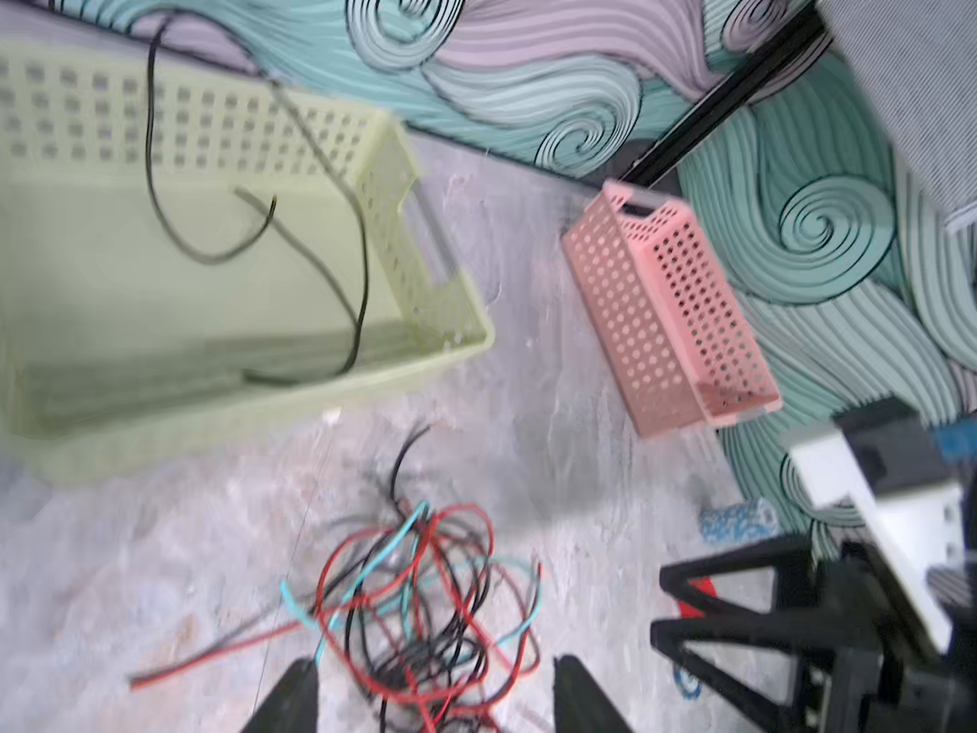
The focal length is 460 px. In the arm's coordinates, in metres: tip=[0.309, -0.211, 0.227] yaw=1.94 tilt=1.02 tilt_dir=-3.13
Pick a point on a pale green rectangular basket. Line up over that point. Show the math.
Pale green rectangular basket: pixel (106, 340)
Spot straight below the gripper: (247, 661)
Gap right in the picture ≈ -0.113 m
Gap up in the picture ≈ 0.167 m
Picture right, in the arm's axes = (cos(yaw), sin(yaw)) = (cos(1.94), sin(1.94)) = (-0.361, 0.933)
Picture up, in the arm's axes = (-sin(yaw), cos(yaw)) = (-0.933, -0.361)
Move = gap right * picture right + gap up * picture up = -0.113 * (-0.361, 0.933) + 0.167 * (-0.933, -0.361) = (-0.115, -0.166) m
New position = tip + move = (0.309, -0.211) + (-0.115, -0.166) = (0.194, -0.377) m
Distance to move = sqrt((-0.115)^2 + (-0.166)^2) = 0.202 m
Lined up before moving (within 0.02 m)? 0.202 >= 0.02, so no
